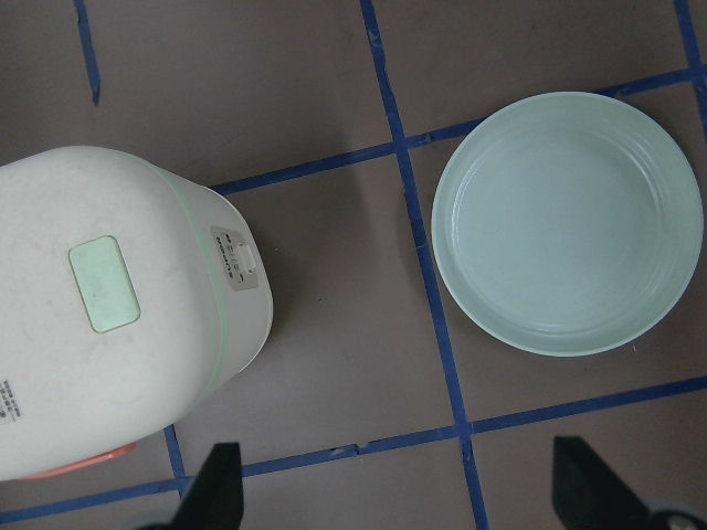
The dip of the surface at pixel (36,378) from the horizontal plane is 3°.
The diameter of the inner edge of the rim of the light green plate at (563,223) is 19.0 cm.
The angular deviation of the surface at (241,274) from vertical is 2°.
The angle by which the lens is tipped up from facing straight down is 6°.
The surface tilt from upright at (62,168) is 69°.
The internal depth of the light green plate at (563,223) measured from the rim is 1.5 cm.
